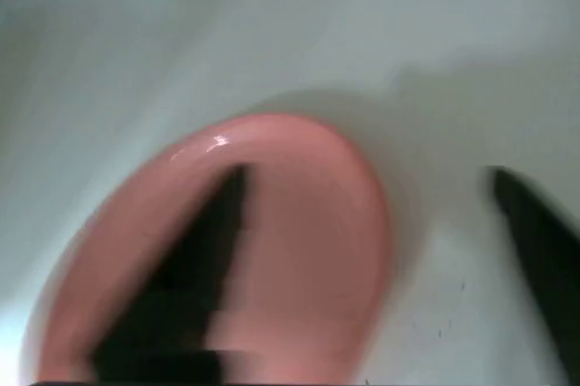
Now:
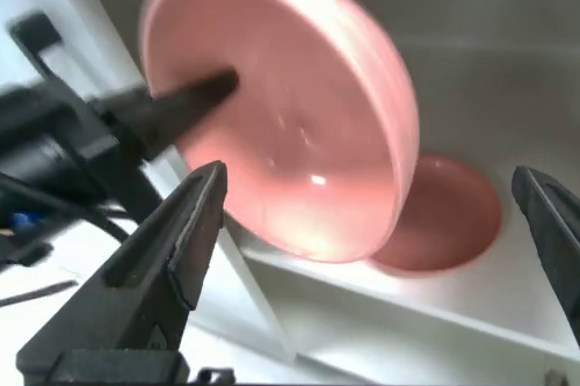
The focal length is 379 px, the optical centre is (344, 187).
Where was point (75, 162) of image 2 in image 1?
out of view
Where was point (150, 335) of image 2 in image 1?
on the gripper
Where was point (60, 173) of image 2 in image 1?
out of view
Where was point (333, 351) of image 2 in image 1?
out of view
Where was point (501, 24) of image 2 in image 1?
out of view
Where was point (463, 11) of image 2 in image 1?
out of view
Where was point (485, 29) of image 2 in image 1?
out of view
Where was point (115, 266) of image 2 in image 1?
on the gripper
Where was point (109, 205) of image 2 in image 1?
out of view
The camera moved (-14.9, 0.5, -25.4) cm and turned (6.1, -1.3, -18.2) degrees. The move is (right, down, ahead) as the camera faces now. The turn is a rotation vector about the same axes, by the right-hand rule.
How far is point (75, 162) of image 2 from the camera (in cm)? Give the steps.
Same point in image 1: out of view, so can't triangulate
Depth ≈ 16.8 cm
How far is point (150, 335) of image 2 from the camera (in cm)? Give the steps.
Same point in image 1: it moves with the camera, so can't triangulate
Depth ≈ 7.7 cm
